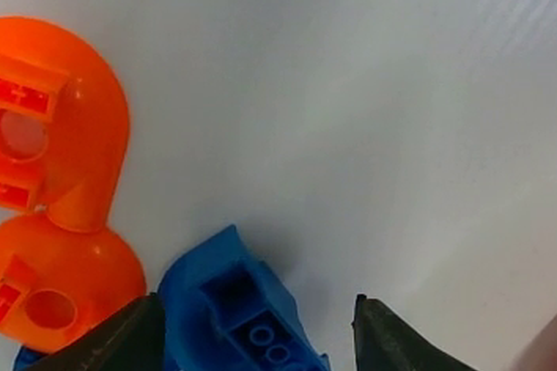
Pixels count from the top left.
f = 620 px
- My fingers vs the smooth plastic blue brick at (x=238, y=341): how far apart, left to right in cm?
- Left 0.5 cm.
